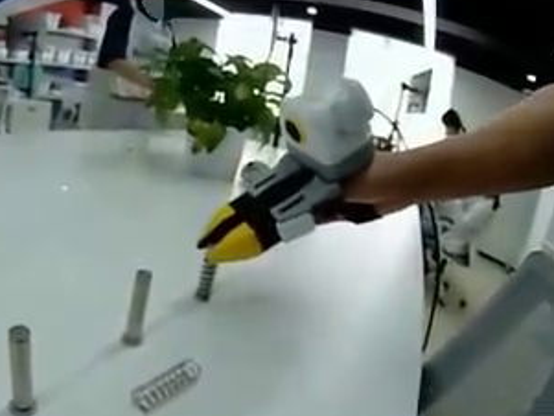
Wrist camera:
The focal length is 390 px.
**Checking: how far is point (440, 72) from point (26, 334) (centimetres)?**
516 cm

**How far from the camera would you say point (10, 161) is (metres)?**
0.69 m

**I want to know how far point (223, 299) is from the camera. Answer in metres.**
0.37 m

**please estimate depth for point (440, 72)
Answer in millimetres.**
4423 mm

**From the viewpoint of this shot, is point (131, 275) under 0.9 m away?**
Yes

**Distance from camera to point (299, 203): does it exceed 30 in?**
No

